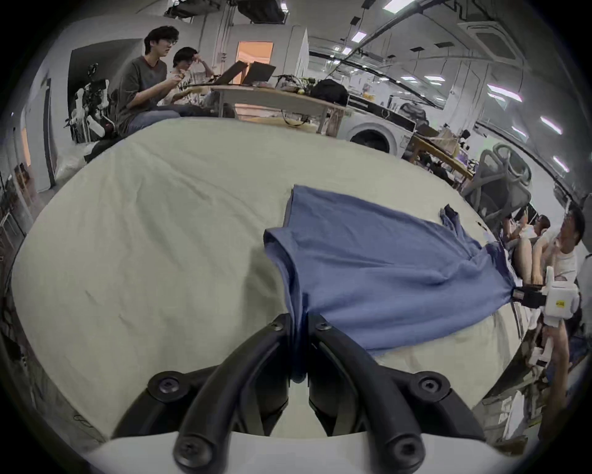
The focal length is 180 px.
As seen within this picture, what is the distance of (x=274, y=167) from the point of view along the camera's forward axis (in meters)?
0.393

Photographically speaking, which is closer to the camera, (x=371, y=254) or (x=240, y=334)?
(x=240, y=334)

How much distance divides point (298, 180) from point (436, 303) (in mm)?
346

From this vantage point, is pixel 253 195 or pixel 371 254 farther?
pixel 253 195

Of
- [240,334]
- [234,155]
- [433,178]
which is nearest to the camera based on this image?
[240,334]

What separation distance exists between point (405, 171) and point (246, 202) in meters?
0.795

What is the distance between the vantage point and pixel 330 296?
0.167 m

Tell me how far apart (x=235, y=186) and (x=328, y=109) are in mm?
950

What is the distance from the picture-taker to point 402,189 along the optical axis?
50.5 centimetres

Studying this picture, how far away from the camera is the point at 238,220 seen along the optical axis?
25.2cm

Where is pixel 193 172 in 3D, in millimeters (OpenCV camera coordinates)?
(-218, -137, 316)

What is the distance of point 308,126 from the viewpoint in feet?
4.613

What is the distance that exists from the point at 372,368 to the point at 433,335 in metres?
0.201

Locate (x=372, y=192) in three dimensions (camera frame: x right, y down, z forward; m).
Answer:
(0.199, -0.118, 0.420)

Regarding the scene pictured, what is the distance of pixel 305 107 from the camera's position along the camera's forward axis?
0.896 m

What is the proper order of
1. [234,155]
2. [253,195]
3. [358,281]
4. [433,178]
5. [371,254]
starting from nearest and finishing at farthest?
1. [358,281]
2. [371,254]
3. [253,195]
4. [234,155]
5. [433,178]

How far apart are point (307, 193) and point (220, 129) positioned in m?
0.540

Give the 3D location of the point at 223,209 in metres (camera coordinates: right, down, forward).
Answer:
(-0.115, -0.045, 0.261)

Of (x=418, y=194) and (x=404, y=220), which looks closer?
(x=404, y=220)

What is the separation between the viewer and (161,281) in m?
0.162

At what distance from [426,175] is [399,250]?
925 millimetres

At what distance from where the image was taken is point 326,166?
46.5 cm

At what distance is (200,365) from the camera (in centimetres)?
12.1
